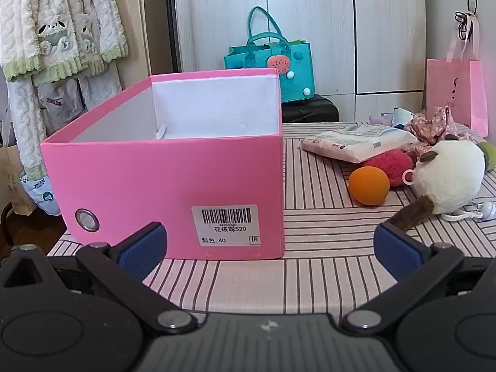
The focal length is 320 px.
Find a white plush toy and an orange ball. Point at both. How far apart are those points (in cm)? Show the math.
White plush toy: at (449, 173), depth: about 27.4 cm
Orange ball: at (369, 185), depth: about 31.5 cm
Difference in the image plane: about 7.2 cm
Depth difference = 31.5 - 27.4 = 4.1 cm
Straight-line distance = sqrt(difference in the image plane^2 + depth difference^2) = sqrt(7.2^2 + 4.1^2) = 8.3 cm
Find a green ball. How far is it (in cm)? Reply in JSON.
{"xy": [490, 151], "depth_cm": 35.4}
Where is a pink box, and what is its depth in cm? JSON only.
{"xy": [208, 179], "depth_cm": 22.7}
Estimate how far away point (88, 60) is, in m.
1.005
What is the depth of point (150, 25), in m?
1.269
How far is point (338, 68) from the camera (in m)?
1.273
